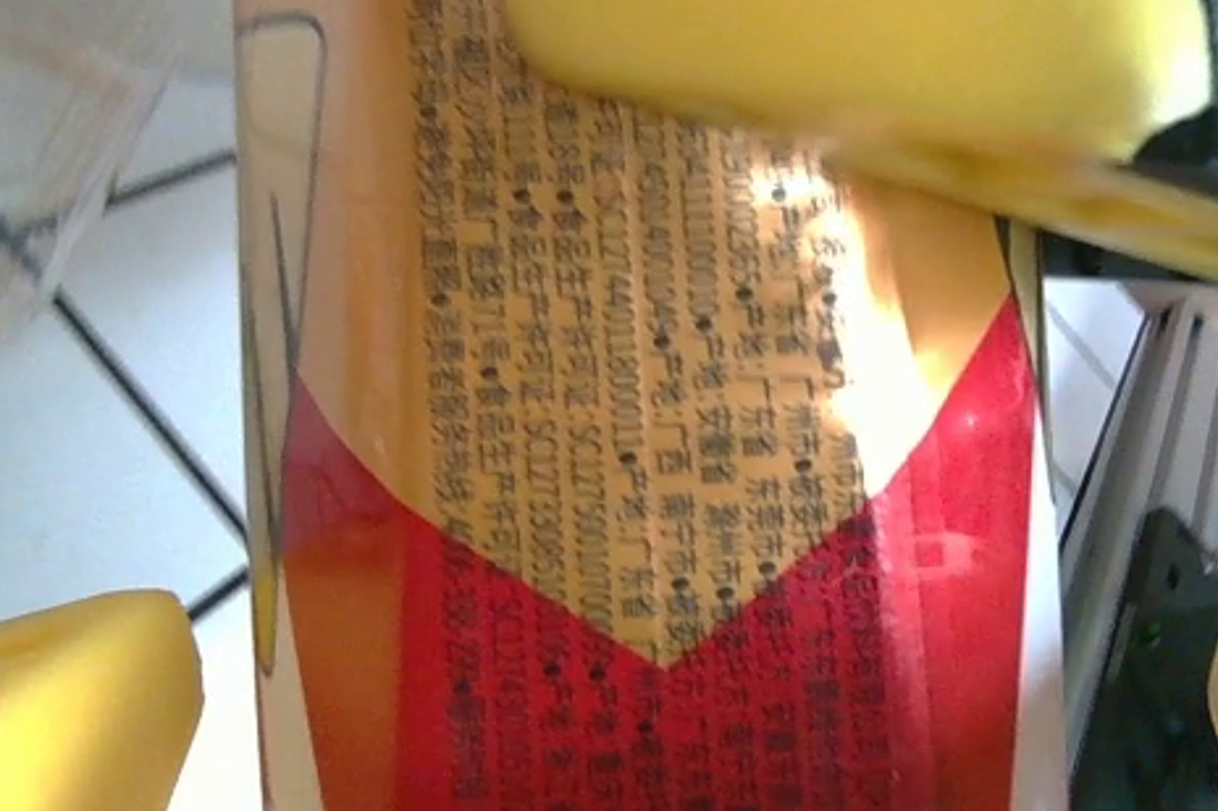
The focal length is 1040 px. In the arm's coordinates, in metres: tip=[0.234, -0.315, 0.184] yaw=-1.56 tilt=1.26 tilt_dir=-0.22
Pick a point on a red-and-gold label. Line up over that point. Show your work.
Red-and-gold label: at (647, 423)
Where the gripper would land: (706, 646)
Error right in the image ≈ -0.024 m
Error up in the image ≈ 0.001 m
Image right, in the arm's axes = (cos(yaw), sin(yaw)) = (cos(-1.56), sin(-1.56)) = (0.011, -1.000)
Image up, in the arm's axes = (-sin(yaw), cos(yaw)) = (1.000, 0.011)
Move = error right × image right + error up × image up = -0.024 × (0.011, -1.000) + 0.001 × (1.000, 0.011) = (0.001, 0.024) m
Goal = tip + move = (0.234, -0.315) + (0.001, 0.024) = (0.235, -0.291) m
Distance to move = √(0.001² + 0.024²) = 0.024 m
Lined up to begin with (within 0.02 m)? 0.024 ≥ 0.02, so no
